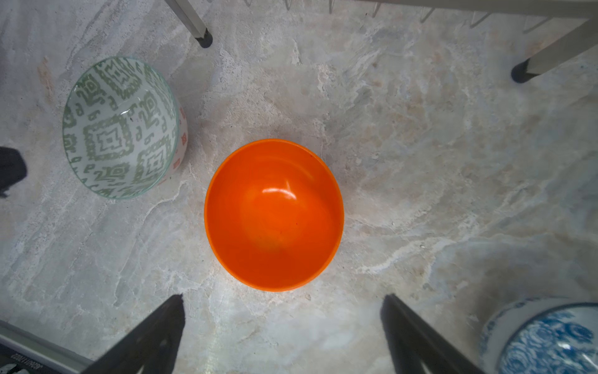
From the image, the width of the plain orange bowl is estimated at 11 cm.
